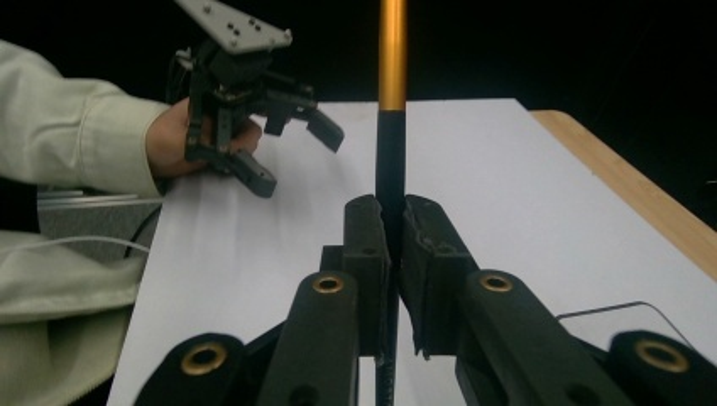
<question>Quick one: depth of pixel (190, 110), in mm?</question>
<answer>282 mm</answer>
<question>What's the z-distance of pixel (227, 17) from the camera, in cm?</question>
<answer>27.6 cm</answer>
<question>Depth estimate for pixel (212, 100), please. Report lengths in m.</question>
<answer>0.294 m</answer>
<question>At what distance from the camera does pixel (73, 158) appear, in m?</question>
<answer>0.320 m</answer>
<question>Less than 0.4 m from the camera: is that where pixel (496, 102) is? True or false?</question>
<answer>False</answer>
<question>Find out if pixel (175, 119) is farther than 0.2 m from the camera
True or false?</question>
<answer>True</answer>
